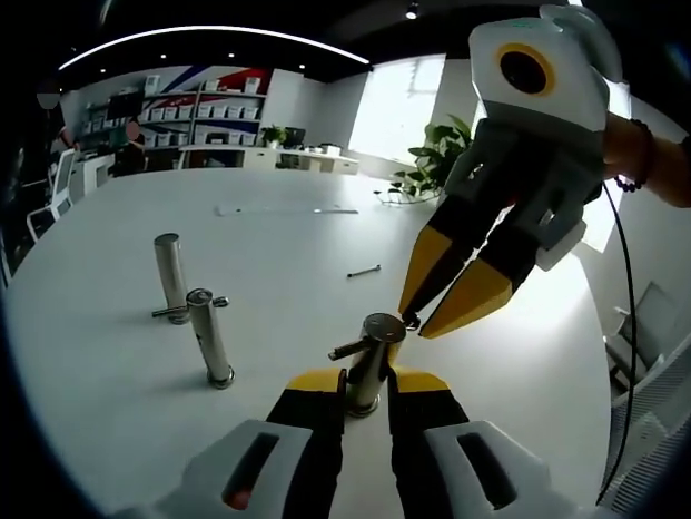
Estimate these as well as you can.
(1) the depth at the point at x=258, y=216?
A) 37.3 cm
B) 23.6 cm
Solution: A)
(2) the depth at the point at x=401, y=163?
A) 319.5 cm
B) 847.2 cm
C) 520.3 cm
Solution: A)
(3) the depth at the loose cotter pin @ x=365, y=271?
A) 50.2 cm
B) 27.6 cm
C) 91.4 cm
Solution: B)
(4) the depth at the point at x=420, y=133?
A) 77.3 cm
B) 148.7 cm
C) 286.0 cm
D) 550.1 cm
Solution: C)
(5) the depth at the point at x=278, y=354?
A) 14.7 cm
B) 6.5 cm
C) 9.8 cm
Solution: A)
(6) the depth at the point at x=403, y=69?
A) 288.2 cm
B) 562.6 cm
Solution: A)
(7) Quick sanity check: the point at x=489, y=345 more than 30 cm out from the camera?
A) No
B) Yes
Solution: A)
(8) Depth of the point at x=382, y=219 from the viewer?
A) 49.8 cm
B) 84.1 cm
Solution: A)
